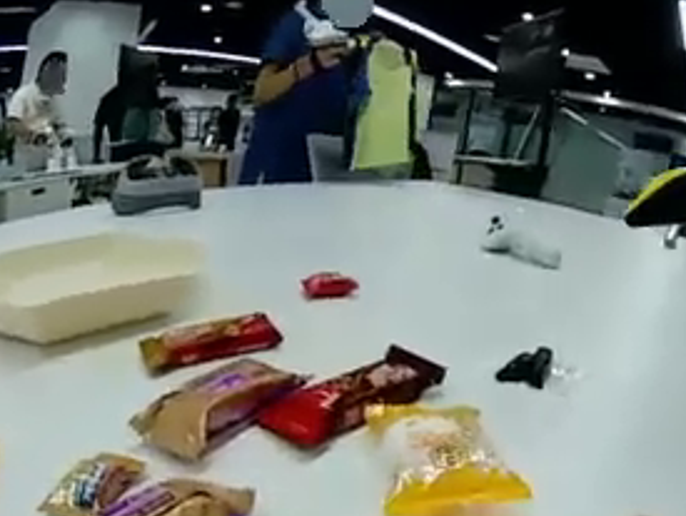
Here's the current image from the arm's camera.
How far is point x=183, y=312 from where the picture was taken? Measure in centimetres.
37.3 cm
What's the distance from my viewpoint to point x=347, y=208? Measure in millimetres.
1026 mm
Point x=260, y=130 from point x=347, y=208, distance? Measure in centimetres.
83.7 cm
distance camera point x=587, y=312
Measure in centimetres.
44.1 cm
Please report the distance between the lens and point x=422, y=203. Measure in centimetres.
123.5 cm
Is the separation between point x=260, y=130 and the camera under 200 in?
yes
